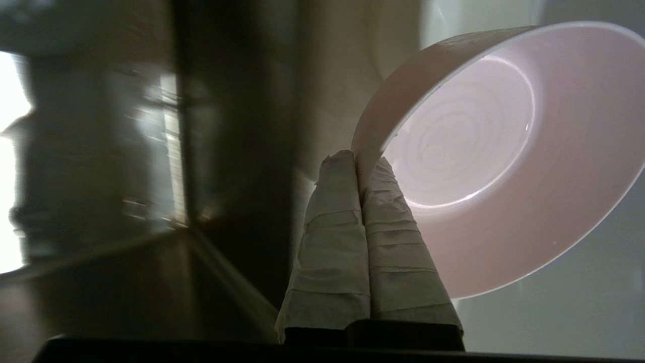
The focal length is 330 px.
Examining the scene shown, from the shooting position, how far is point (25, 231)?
0.29m

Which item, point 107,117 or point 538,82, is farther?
point 107,117

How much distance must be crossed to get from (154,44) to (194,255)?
0.736 ft

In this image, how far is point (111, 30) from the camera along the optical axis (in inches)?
11.20

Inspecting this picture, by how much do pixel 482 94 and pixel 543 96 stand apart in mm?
33

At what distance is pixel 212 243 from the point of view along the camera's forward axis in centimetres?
37.9

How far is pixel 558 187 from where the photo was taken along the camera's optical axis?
0.19m

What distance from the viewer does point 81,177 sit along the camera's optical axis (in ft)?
1.00

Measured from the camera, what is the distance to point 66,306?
0.29 m

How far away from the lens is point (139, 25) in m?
0.30

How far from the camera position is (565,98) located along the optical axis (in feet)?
0.55

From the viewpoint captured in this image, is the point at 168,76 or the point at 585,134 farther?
the point at 168,76

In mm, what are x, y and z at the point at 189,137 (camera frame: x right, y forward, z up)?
(-141, 343, 47)

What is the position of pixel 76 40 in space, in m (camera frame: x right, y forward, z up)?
(-0.208, 0.272, 0.120)

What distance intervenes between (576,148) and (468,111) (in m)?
0.06

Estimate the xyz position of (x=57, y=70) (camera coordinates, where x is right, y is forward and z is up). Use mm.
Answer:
(-223, 271, 93)

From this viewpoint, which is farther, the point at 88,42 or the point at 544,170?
the point at 88,42

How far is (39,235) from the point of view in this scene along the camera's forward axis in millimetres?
299

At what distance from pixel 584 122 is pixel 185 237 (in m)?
0.38

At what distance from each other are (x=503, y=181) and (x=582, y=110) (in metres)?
0.06

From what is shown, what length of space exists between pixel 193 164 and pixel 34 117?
134 millimetres
